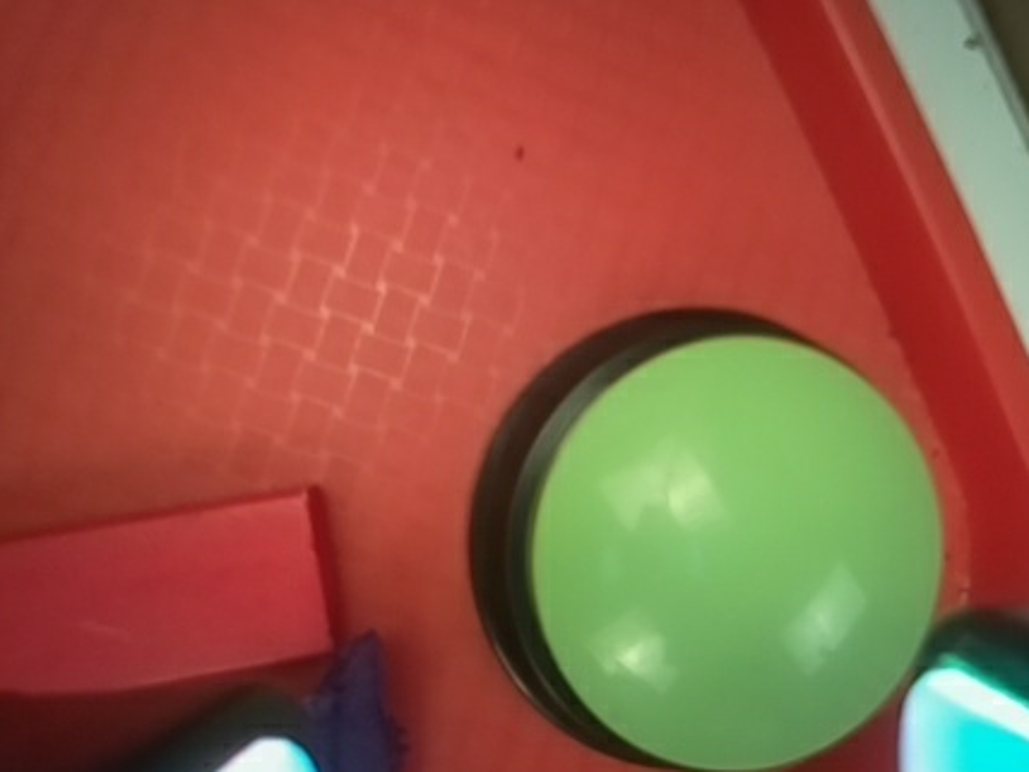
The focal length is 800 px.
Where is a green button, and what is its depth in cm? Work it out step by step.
Location: (727, 551)
Edges: (734, 335), (734, 770)
Size in pixels = 770 − 335 = 435 px
Real size ≈ 7.0 cm
Depth = focal length × real size ÷ size in pixels = 800 × 7.0 ÷ 435 = 12.9 cm
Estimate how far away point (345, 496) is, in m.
0.144
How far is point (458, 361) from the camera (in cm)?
14.9
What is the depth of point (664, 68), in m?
0.158
